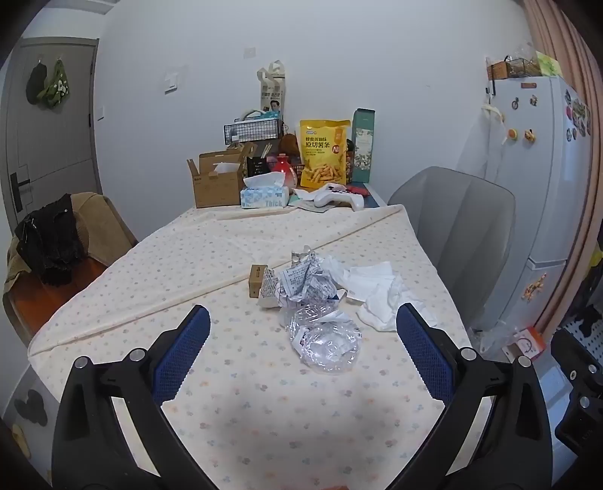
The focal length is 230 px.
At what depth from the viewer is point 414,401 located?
18.0 cm

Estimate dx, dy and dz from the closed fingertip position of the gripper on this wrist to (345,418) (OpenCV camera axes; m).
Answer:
(0.043, 0.137, 0.045)

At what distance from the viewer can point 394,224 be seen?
1.965 feet

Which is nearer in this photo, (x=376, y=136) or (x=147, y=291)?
(x=147, y=291)

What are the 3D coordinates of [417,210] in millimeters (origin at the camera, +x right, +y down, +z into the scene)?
(402, -108, 730)

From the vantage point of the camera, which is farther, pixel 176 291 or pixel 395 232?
pixel 395 232

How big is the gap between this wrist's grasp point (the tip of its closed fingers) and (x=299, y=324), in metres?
0.134

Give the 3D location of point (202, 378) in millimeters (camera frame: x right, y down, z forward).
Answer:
(-111, 154, 211)

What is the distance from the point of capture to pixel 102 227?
493mm

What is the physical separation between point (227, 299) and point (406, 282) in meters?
0.299

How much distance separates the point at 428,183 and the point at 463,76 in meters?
0.814

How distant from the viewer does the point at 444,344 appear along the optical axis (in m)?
0.071

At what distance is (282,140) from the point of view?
3.305 ft

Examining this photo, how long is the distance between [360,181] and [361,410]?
3.306 feet

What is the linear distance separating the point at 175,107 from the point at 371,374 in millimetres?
1438

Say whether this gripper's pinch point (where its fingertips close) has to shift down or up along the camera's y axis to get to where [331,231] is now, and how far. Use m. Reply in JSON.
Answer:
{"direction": "up", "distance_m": 0.057}

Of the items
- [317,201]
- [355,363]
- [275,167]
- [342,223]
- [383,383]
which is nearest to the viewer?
[383,383]

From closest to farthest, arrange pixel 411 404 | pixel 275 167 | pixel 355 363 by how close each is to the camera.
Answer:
pixel 411 404
pixel 355 363
pixel 275 167

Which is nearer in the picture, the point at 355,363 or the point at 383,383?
the point at 383,383

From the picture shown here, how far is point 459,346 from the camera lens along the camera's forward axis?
0.232 m

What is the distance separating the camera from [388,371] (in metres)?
0.220

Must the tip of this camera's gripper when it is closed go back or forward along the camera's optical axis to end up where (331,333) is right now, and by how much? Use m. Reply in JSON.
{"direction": "forward", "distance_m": 0.123}

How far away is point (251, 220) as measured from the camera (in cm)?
62.0

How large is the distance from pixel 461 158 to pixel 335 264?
115.6cm

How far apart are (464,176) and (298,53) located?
0.929m

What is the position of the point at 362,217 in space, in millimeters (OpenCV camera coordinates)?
(153, -60, 565)

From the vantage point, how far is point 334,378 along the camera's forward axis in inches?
8.61
